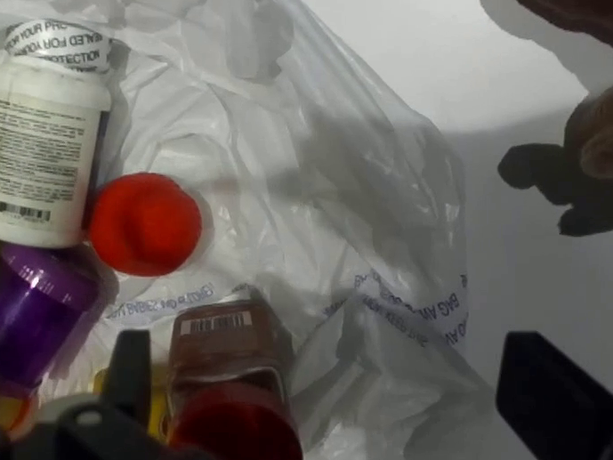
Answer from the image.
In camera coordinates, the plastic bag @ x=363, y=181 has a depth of 0.248 m.
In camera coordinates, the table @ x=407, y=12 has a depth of 0.286 m.
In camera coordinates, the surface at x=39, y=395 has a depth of 0.285 m.
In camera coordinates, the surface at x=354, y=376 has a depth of 0.275 m.
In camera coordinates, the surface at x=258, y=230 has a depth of 0.281 m.
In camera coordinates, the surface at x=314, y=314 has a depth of 0.288 m.
